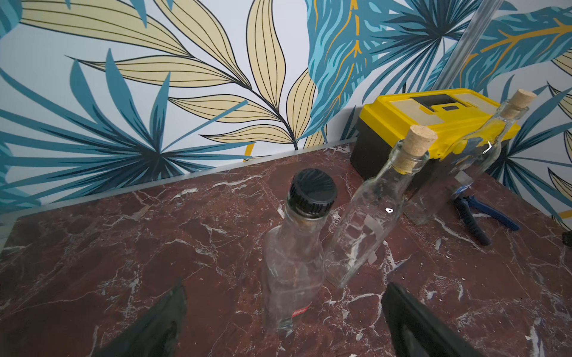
What distance lies between the bottle @ (372, 213) and the tips of the gripper (m)?
=> About 0.161 m from the bottle @ (372, 213).
What's the approach-axis offset to the cork @ (421, 136) from the fingertips (m)?
=> 0.102 m in the pointing direction.
how far to strafe and how far to raise or lower to aim at the cork @ (421, 136)
[m]
=> Go 0.115 m to the right and 0.041 m up.
